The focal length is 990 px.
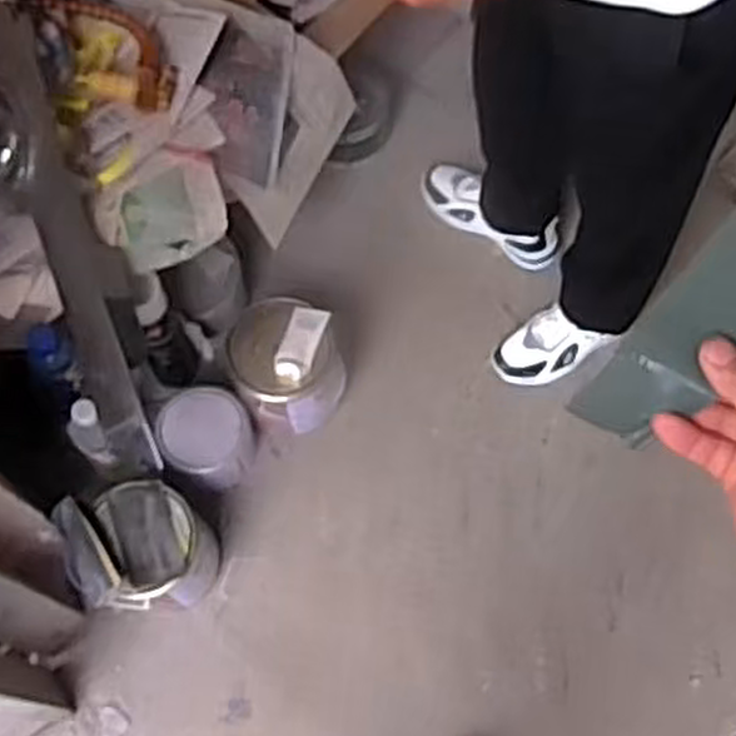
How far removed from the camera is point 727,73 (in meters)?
0.958

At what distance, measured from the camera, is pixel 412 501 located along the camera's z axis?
152.5 cm

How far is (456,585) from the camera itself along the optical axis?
58.22 inches

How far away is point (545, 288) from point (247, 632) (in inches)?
28.49

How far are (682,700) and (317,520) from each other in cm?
60.7

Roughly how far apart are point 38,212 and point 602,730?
1028 millimetres

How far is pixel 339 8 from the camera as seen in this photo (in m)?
1.693

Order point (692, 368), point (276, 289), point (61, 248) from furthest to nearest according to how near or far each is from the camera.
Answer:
1. point (276, 289)
2. point (61, 248)
3. point (692, 368)

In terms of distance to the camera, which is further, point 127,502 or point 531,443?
point 531,443

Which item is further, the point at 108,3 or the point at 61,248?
the point at 108,3

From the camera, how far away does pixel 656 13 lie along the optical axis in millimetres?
860

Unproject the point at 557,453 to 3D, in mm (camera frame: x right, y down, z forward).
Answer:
(300, 137, 1542)

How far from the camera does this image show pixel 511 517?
4.964ft

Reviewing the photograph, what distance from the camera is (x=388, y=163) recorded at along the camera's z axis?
5.856 ft

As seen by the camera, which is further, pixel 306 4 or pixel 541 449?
pixel 306 4

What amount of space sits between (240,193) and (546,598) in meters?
0.735

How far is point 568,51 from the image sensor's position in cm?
104.3

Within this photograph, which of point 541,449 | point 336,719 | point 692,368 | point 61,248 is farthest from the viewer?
point 541,449

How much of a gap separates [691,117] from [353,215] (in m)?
0.828

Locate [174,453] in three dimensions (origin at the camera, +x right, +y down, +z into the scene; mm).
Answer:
(-280, 128, 1450)

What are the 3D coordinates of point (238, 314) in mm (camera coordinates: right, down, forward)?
(-197, -78, 1545)

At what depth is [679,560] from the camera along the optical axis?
1.460 metres

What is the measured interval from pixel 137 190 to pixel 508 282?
63.4cm
